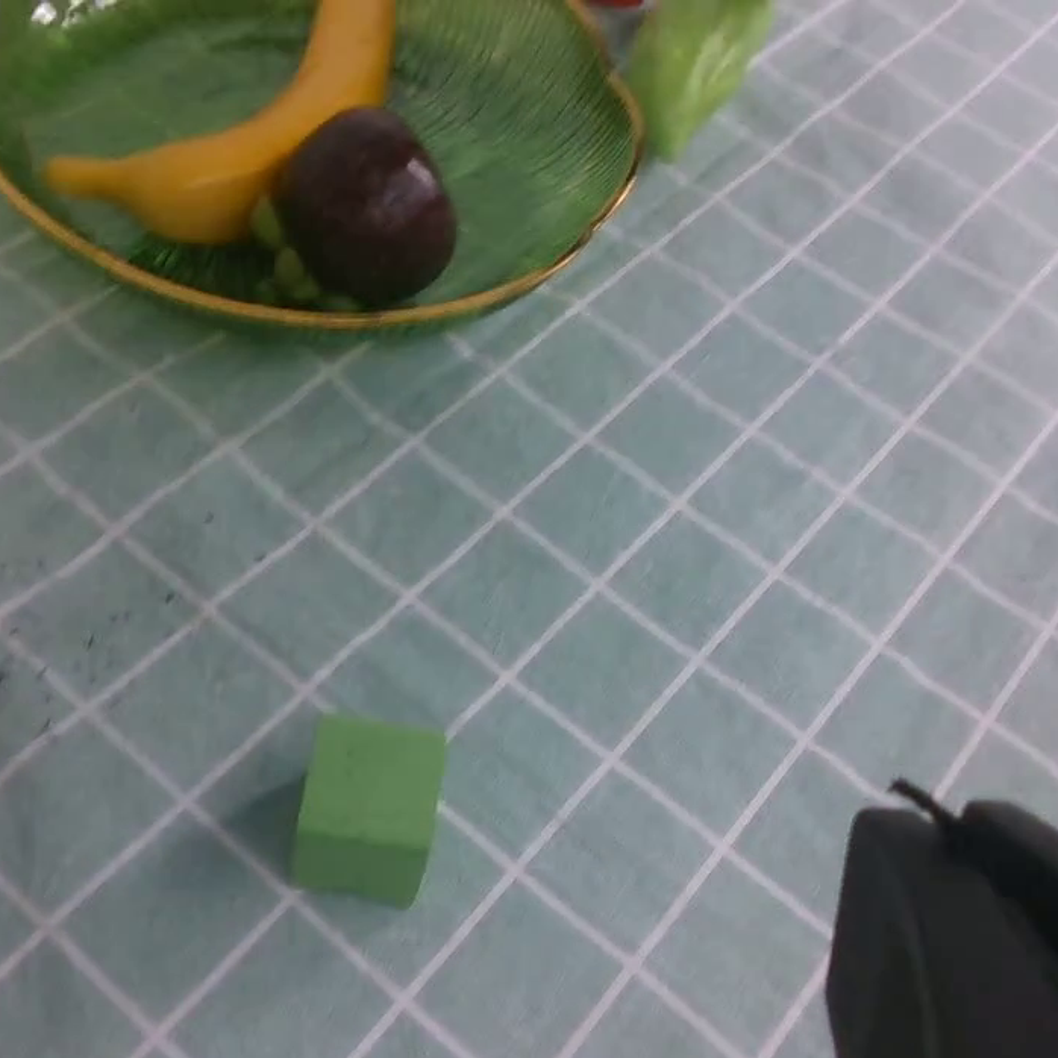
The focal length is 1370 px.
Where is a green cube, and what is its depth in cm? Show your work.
Pixel: (369, 829)
Opposite edges: (352, 896), (382, 721)
Size in pixels = √((382 - 352)² + (896 - 721)²) = 178 px
Actual size ≈ 4.8 cm
Depth = focal length × actual size / size in pixels = 1370 × 4.8 / 178 = 36.9 cm
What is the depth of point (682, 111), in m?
0.583
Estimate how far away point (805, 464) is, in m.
0.513
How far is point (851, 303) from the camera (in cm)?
57.7
